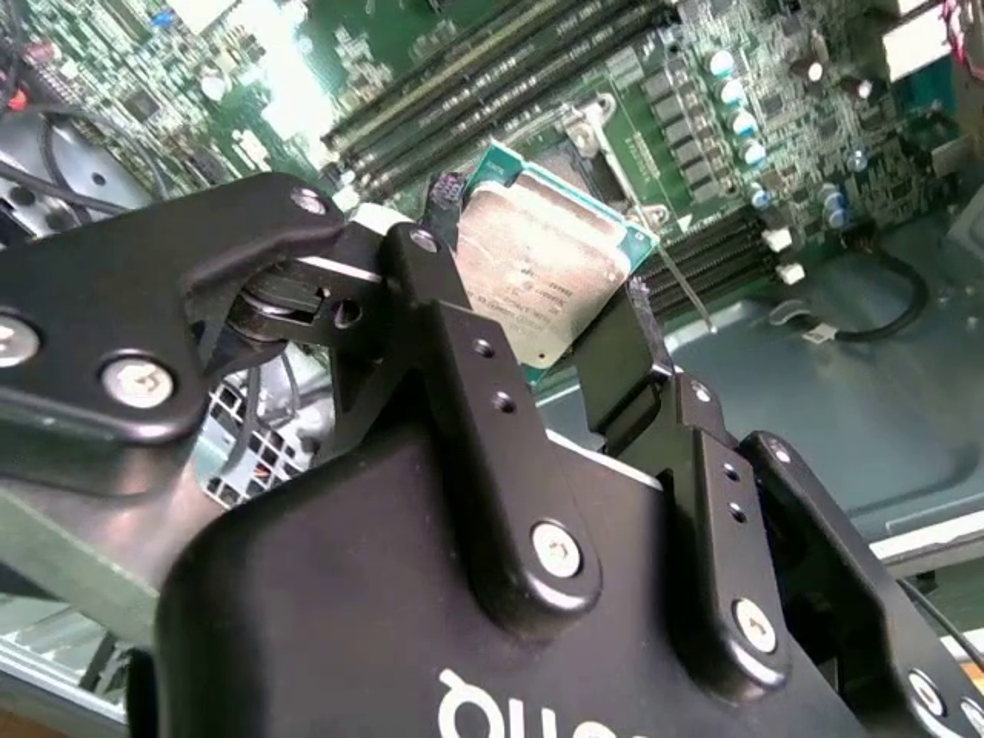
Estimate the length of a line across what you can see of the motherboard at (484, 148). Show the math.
Physical size ≈ 33.0 cm
Edges: (149, 148), (964, 148)
Size in pixels = 964 - 149 = 815 px
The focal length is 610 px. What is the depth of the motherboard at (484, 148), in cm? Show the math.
Distance from the camera = focal length * physical size / size in pixels = 610 * 33.0 / 815 = 24.7 cm
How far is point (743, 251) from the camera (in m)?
0.283
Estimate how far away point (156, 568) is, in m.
0.060
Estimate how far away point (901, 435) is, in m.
0.210
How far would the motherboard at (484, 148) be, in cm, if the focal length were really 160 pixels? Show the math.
Distance from the camera = focal length * physical size / size in pixels = 160 * 33.0 / 815 = 6.5 cm
